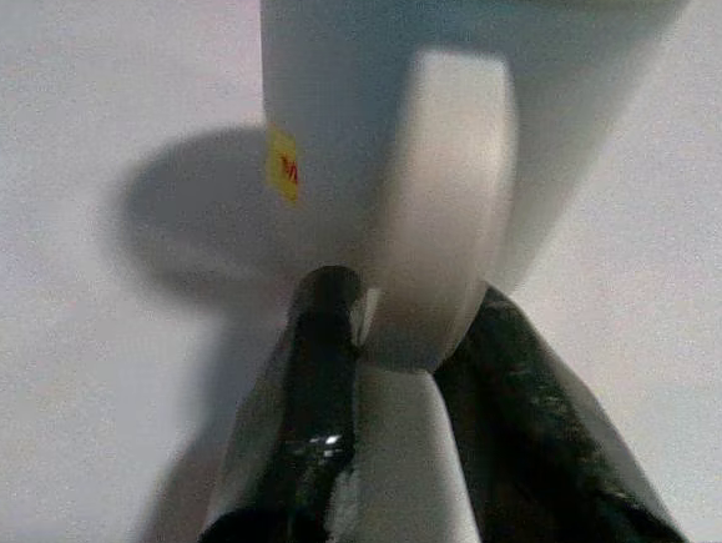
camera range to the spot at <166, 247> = 13.1 cm
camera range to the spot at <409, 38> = 6.9 cm
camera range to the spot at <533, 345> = 6.7 cm
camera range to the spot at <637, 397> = 11.8 cm
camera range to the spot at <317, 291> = 9.0 cm
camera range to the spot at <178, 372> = 10.7 cm
